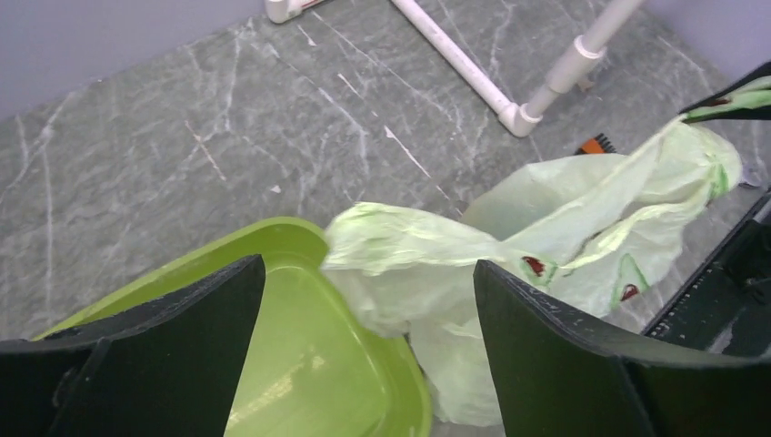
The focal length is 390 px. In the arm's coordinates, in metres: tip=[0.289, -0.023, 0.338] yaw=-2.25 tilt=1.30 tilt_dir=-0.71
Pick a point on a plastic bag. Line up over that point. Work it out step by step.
Plastic bag: at (579, 222)
Spot straight below the gripper: (360, 295)
Error right in the picture ≈ 0.160 m
Error up in the picture ≈ 0.070 m
Picture right, in the arm's axes = (cos(yaw), sin(yaw)) = (cos(-2.25), sin(-2.25)) = (-0.628, -0.778)
Picture up, in the arm's axes = (-sin(yaw), cos(yaw)) = (0.778, -0.628)
Move = error right · picture right + error up · picture up = 0.160 · (-0.628, -0.778) + 0.070 · (0.778, -0.628) = (-0.046, -0.168) m
Target = tip + move = (0.289, -0.023) + (-0.046, -0.168) = (0.243, -0.191) m
Length of the move = √((-0.046)² + (-0.168)²) = 0.174 m
Lined up before moving (within 0.02 m)? 0.174 ≥ 0.02, so no
